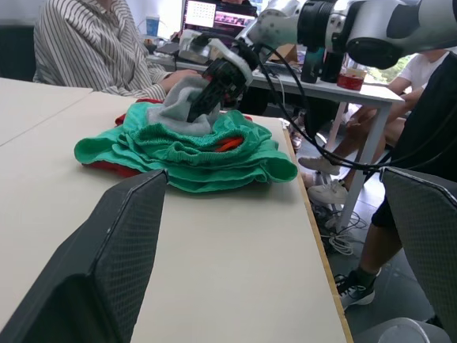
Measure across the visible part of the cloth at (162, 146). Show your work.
Actual span ≈ 25.1 cm
Edges: (84, 139), (288, 158)
Span in the image = √((288 − 84)² + (158 − 139)²) = 205 px
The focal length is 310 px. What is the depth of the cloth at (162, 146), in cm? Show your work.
Depth = focal length × actual span / span in the image = 310 × 25.1 / 205 = 38.0 cm
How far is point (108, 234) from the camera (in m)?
0.062
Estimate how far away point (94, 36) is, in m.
0.828
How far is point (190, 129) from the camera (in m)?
0.430
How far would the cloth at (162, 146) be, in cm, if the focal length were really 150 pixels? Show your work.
Depth = focal length × actual span / span in the image = 150 × 25.1 / 205 = 18.4 cm
